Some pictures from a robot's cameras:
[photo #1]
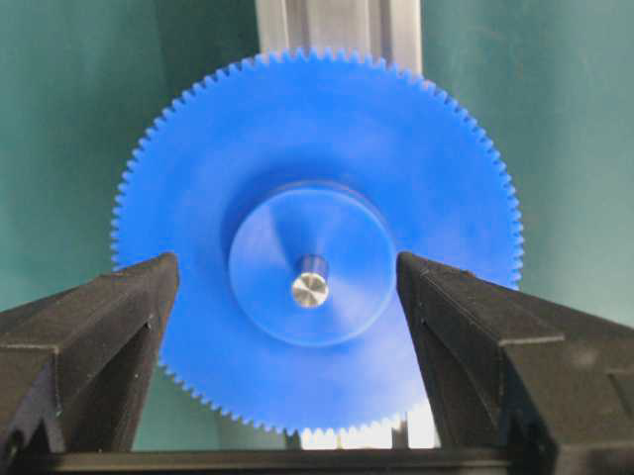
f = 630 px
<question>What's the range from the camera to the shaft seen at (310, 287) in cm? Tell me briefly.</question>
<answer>Roughly 20.8 cm.</answer>
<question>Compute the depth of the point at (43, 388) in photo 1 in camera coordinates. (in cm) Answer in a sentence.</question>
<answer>I'd estimate 9.5 cm.</answer>
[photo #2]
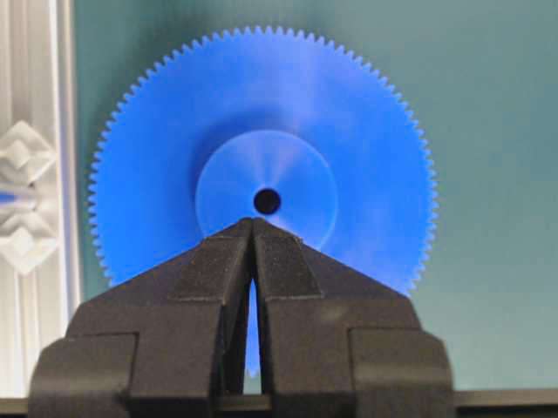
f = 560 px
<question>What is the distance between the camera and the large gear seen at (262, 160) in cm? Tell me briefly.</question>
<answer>Close to 24.6 cm.</answer>
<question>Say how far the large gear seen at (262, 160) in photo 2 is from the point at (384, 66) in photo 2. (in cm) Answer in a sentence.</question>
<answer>I'd say 7.8 cm.</answer>
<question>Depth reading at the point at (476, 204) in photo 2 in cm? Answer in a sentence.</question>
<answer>It's 27.0 cm away.</answer>
